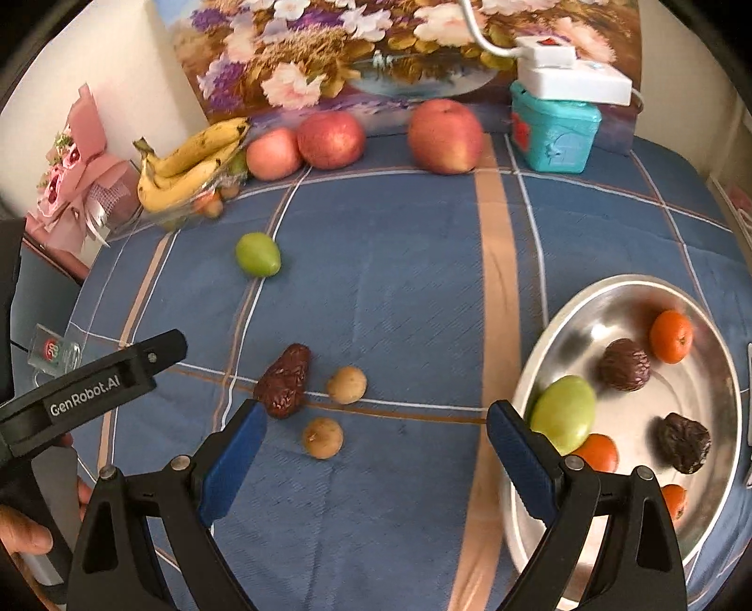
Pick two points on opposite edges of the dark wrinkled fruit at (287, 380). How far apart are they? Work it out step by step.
Real size: about 3.0 cm
Opposite edges: (271, 366), (304, 395)
Size in pixels = sqrt((304 - 271)^2 + (395 - 366)^2) = 44 px
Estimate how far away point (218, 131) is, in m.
0.248
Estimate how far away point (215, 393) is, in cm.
21.7
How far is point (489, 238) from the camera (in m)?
0.208
